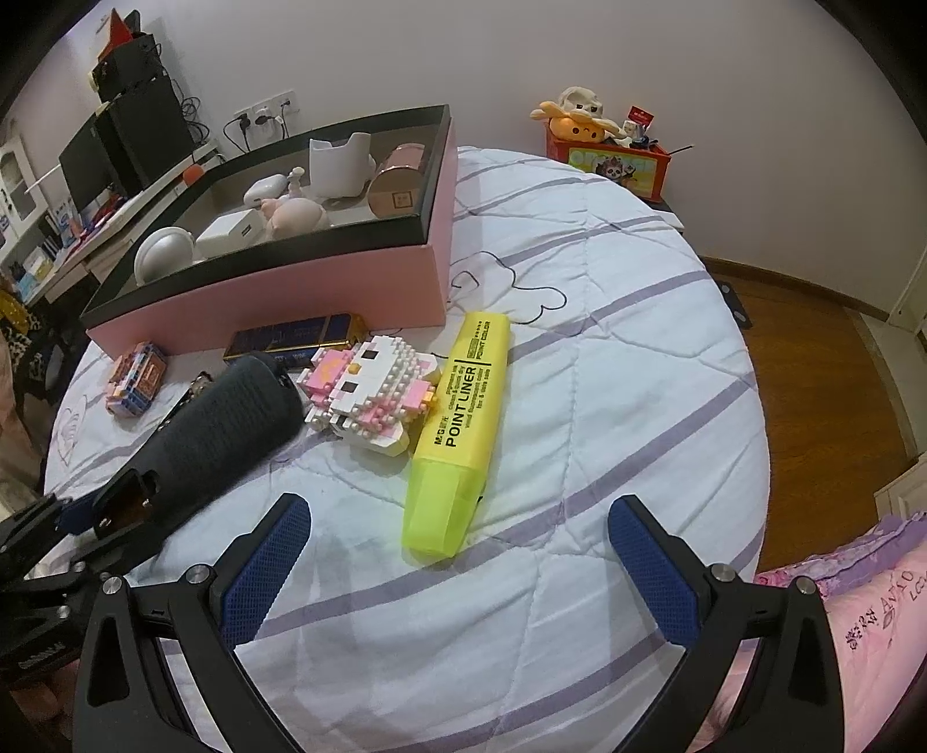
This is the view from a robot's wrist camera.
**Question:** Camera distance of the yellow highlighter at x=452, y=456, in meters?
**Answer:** The yellow highlighter at x=452, y=456 sits about 0.118 meters away.

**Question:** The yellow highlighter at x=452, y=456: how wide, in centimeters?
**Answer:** Close to 2.5 centimeters.

